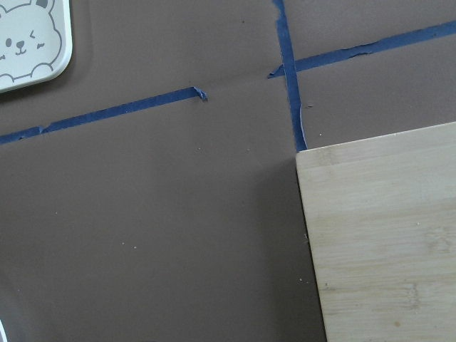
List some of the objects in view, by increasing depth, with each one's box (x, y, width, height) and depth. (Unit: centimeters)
1. wooden cutting board: [297, 123, 159, 219]; 24.8 cm
2. blue tape: [269, 21, 187, 57]; 26.9 cm
3. blue tape: [273, 0, 34, 151]; 29.2 cm
4. blue tape: [0, 87, 208, 58]; 31.4 cm
5. white bear tray: [0, 0, 73, 93]; 36.5 cm

